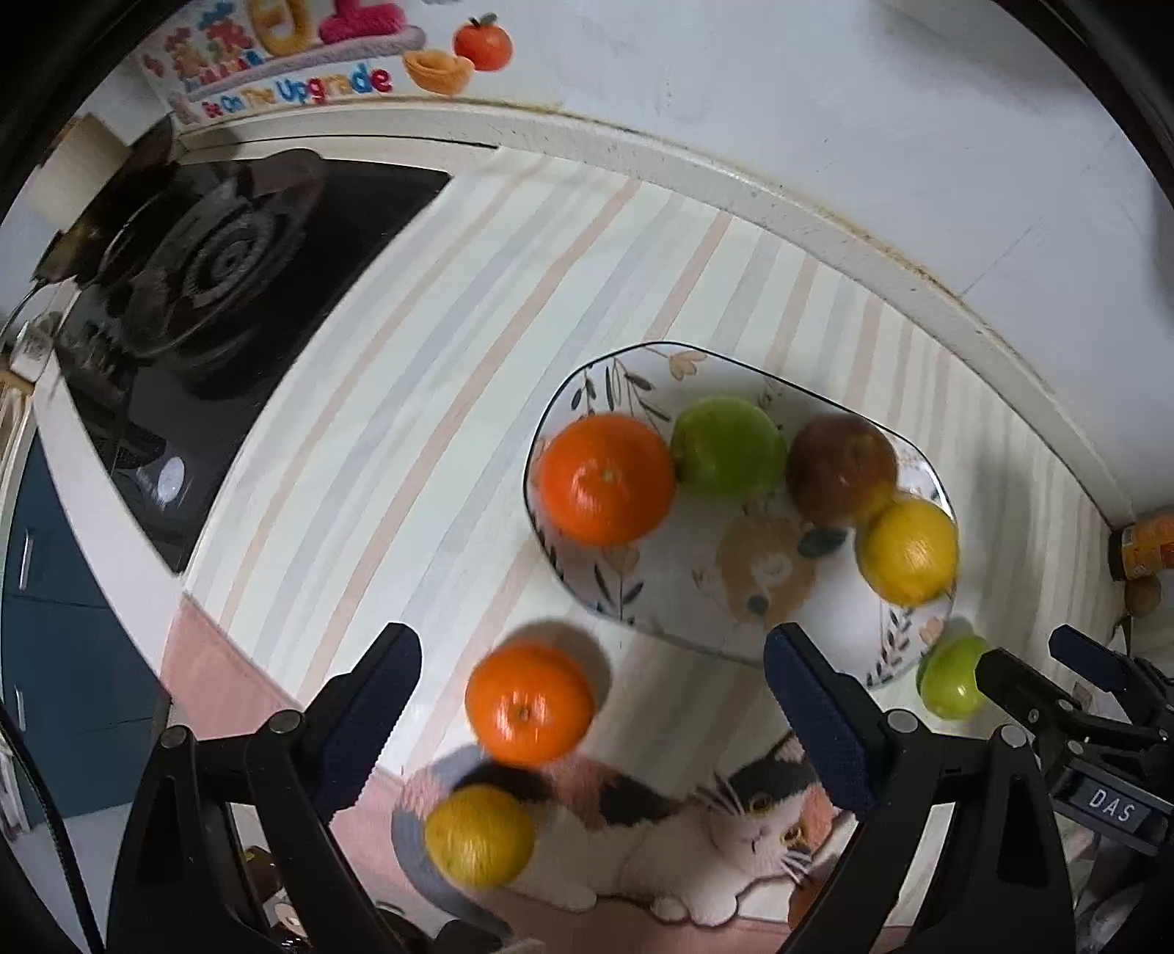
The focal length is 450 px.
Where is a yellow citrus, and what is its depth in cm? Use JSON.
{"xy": [478, 836], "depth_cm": 16.4}
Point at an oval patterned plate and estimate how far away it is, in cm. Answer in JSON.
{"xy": [719, 574], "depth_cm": 23.6}
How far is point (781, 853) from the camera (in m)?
0.203
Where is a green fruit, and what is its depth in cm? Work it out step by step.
Location: (727, 448)
Endpoints: (720, 498), (737, 399)
Span in the image = sqrt((737 - 720)**2 + (498 - 399)**2) = 100 px
Real span ~ 4.9 cm
Depth = focal length * real span / span in the image = 450 * 4.9 / 100 = 22.1 cm
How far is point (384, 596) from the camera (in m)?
0.236
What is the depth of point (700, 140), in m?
0.259
